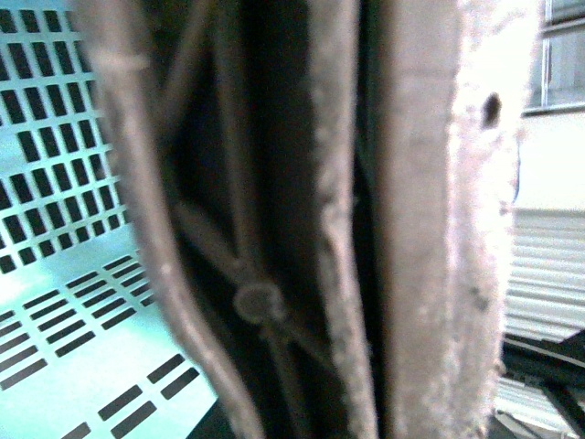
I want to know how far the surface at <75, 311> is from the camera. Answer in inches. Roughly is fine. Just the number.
10
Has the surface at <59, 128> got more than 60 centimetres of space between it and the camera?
no
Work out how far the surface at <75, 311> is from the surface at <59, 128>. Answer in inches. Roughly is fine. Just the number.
5
